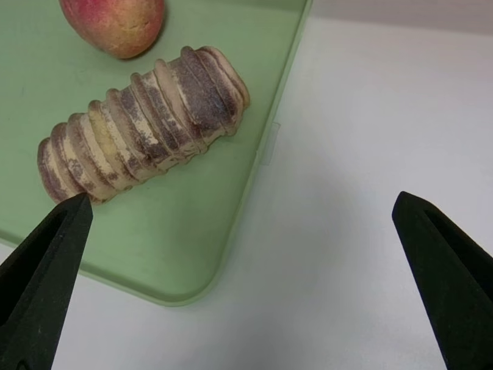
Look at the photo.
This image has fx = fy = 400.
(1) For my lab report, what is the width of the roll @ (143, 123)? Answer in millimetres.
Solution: 64mm
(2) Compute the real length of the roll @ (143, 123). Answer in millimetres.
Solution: 149mm
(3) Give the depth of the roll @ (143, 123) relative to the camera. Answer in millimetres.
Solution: 251mm
